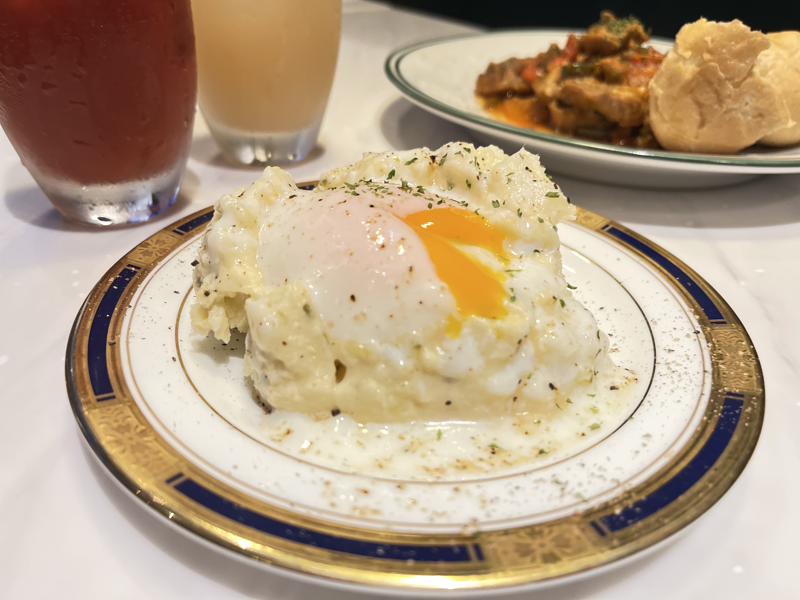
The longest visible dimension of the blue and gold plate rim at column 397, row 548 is 13.4 centimetres.
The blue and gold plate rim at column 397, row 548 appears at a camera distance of 14.7 centimetres.
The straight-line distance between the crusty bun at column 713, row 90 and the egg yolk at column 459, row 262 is 16.9 centimetres.
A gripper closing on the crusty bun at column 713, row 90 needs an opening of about 5.6 centimetres.
